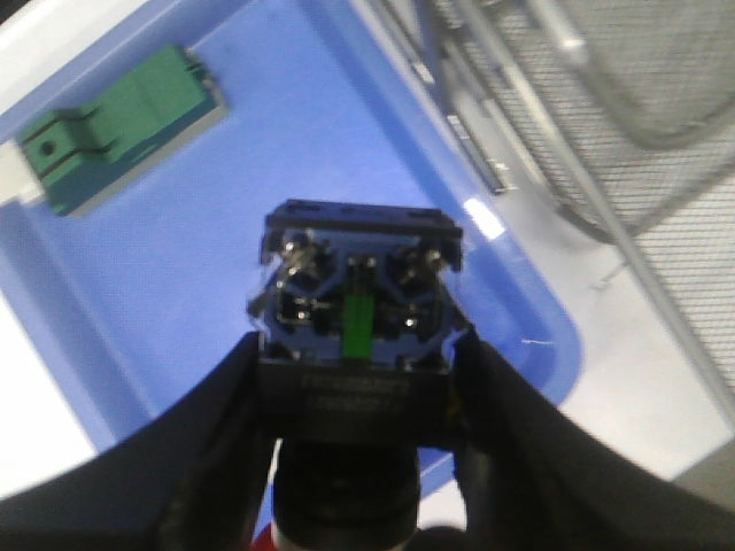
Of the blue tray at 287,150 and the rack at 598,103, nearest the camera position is the rack.
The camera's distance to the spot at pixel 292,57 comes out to 0.352 meters.
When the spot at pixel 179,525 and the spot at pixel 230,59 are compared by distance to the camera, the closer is the spot at pixel 179,525.
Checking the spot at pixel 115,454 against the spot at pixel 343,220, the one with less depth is the spot at pixel 115,454.
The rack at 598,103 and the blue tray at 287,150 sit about 0.220 meters from each other.
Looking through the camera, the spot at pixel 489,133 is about 0.337 meters away.
